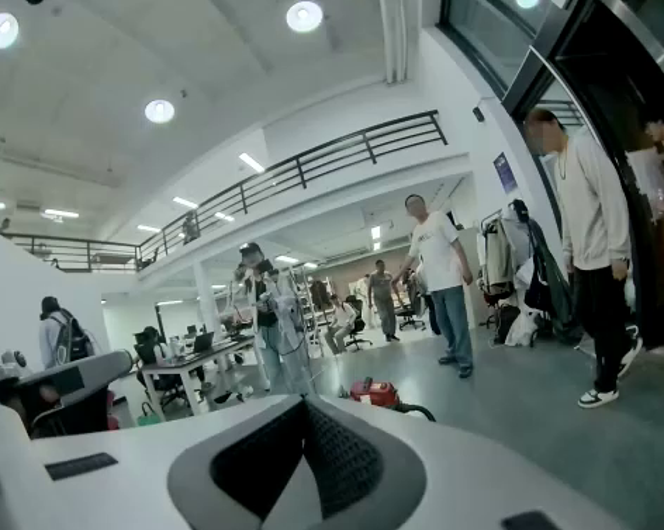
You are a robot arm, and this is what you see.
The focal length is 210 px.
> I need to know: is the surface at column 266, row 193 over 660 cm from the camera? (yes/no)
No
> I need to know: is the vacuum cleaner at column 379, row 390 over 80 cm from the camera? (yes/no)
Yes
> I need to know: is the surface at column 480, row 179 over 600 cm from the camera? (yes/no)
No
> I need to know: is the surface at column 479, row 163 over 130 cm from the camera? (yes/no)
Yes
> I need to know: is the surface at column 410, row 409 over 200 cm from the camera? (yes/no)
No
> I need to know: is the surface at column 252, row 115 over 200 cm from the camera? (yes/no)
Yes
